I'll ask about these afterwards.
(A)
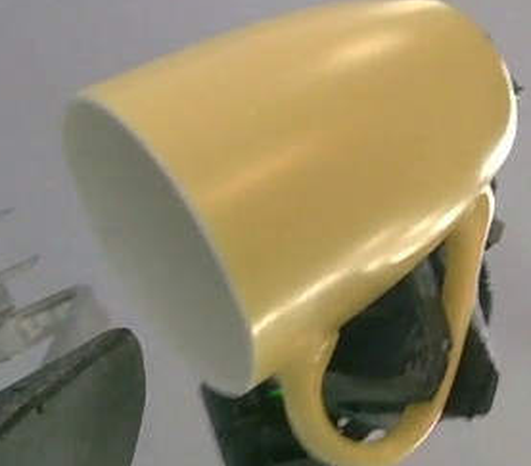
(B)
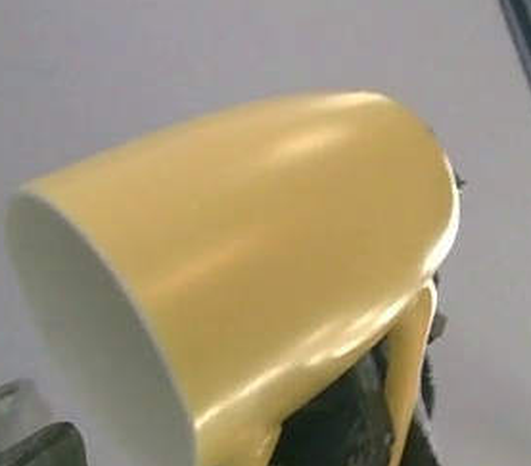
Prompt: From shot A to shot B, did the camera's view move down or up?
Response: up

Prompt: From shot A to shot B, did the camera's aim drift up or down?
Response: up

